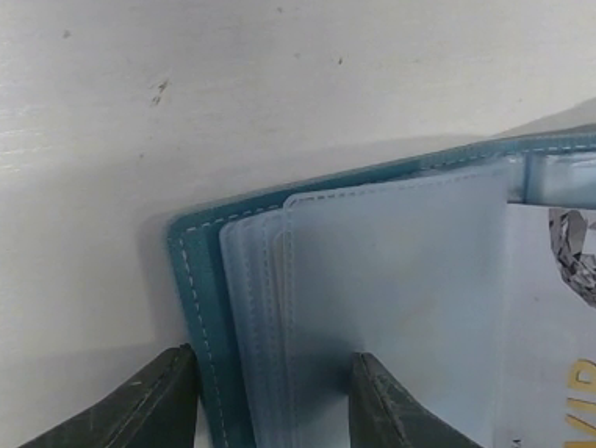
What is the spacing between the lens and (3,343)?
0.454 ft

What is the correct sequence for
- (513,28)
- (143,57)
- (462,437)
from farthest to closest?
(513,28), (143,57), (462,437)

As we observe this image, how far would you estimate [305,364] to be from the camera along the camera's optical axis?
0.481ft

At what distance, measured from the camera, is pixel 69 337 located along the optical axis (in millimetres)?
142

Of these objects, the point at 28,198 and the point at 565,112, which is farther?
the point at 565,112

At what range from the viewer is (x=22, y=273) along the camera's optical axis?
135 millimetres

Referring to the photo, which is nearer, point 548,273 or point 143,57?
point 143,57

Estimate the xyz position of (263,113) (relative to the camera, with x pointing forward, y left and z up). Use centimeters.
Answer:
(14.0, 0.7, 2.2)

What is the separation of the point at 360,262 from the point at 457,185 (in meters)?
0.026

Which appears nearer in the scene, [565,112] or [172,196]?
[172,196]

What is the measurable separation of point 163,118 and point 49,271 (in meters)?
0.039

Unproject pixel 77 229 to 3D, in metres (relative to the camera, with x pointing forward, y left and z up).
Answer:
(0.136, 0.044, -0.001)

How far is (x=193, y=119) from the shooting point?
0.136 meters

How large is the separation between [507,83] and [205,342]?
88mm

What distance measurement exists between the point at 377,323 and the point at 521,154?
1.91 inches

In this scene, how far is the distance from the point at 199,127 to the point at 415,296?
5.8 centimetres

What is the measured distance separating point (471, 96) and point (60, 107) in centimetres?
8.6

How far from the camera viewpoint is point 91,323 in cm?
14.3

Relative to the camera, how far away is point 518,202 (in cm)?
15.2

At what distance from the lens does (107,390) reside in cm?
14.8

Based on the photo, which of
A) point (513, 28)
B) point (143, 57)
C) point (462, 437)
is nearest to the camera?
point (462, 437)

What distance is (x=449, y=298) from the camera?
0.494 ft

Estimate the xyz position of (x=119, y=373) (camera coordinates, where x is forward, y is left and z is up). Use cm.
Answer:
(14.8, 4.0, -3.3)
